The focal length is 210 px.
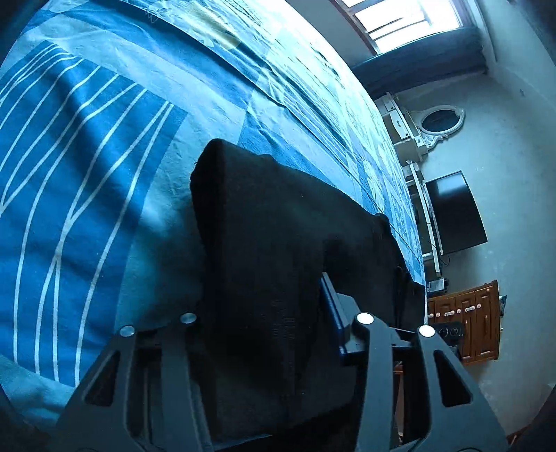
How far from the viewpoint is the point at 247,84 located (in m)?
0.175

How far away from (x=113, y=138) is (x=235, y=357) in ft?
0.370

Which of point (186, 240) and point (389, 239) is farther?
point (389, 239)

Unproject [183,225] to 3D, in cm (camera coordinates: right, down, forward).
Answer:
(-4.5, 0.0, 9.7)

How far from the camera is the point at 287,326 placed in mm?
84

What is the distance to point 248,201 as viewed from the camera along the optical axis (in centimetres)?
8.6

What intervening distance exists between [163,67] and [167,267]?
0.136 m

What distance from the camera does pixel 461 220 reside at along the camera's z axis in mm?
1492

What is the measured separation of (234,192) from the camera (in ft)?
0.269

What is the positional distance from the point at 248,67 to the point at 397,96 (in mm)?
3437

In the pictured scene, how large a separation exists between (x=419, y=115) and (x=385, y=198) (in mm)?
2986

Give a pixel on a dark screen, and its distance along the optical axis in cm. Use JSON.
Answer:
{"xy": [455, 211], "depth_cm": 156.4}

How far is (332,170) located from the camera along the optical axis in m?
0.251

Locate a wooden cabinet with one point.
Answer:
[468,326]

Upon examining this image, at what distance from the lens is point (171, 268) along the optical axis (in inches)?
3.42

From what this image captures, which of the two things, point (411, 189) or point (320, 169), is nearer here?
point (320, 169)

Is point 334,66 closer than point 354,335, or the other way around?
point 354,335

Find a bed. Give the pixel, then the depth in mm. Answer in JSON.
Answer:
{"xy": [104, 180], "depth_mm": 70}

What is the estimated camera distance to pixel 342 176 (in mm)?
272

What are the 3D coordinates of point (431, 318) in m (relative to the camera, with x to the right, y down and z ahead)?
(1.236, 0.752, 1.279)
